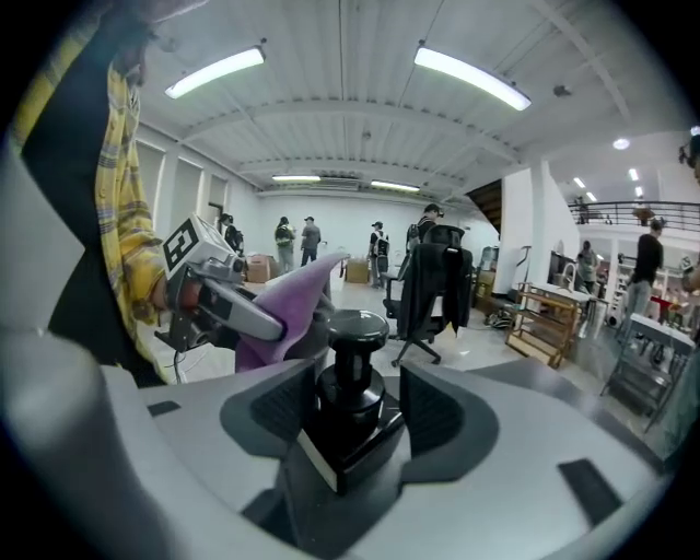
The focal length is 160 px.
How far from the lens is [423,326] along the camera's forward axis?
115.1 cm

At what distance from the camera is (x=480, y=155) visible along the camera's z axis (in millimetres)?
2102

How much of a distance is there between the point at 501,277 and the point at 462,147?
2.421 metres

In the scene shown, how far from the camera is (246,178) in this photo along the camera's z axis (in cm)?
355.1

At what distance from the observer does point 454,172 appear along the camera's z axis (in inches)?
116.50

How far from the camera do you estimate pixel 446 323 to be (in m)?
1.213

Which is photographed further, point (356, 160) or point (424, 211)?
point (356, 160)

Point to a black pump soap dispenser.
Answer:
[347,382]

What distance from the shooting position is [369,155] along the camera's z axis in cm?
291.4

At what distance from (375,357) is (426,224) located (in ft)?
5.706

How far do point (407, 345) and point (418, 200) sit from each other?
4333 millimetres

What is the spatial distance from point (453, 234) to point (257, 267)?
3758 millimetres

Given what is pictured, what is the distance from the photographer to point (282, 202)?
4.658 metres

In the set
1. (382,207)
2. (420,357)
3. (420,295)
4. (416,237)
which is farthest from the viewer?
(382,207)

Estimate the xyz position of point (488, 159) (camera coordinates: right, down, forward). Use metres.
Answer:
(2.468, -2.248, 2.102)

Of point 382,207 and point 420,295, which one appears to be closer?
point 420,295

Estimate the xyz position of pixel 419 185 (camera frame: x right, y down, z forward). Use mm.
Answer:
(1565, -2295, 3470)

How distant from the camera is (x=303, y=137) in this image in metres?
2.310
